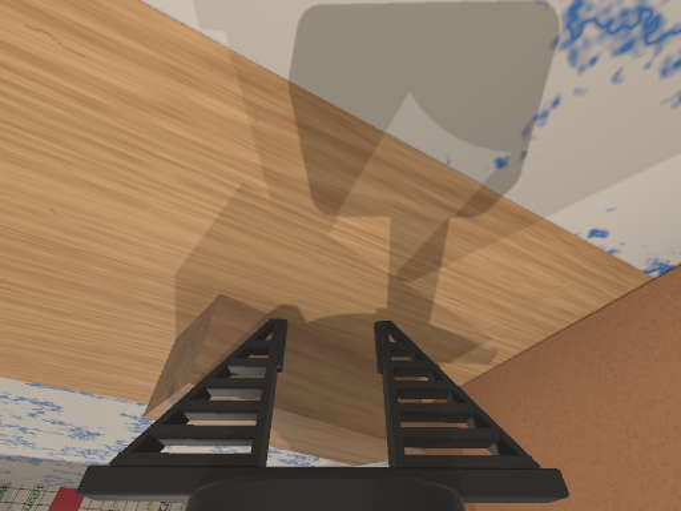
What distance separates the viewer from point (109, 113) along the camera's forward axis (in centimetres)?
7.3

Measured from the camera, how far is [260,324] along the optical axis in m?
0.127

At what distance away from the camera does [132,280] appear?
11.9 centimetres

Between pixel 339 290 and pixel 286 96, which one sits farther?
pixel 339 290

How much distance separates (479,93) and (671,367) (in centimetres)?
9.9

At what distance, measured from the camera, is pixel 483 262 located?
0.343ft

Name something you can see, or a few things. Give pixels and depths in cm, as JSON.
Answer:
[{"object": "block", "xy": [309, 389], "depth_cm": 12.6}]

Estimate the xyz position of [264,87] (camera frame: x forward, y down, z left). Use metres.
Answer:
(0.068, -0.035, 0.016)

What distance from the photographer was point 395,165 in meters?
0.080

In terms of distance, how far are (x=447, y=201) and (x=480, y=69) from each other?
0.032 metres

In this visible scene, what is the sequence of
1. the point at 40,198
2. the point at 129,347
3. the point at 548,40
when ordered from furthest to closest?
the point at 129,347 > the point at 40,198 > the point at 548,40

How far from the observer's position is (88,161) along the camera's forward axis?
0.083 metres

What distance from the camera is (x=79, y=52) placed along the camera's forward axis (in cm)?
6.4

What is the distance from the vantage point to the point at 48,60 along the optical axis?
0.066 meters

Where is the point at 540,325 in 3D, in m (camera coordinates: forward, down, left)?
(0.130, 0.028, -0.080)

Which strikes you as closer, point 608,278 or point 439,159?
point 439,159

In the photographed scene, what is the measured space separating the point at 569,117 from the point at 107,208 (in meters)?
0.120

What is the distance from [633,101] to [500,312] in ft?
0.256
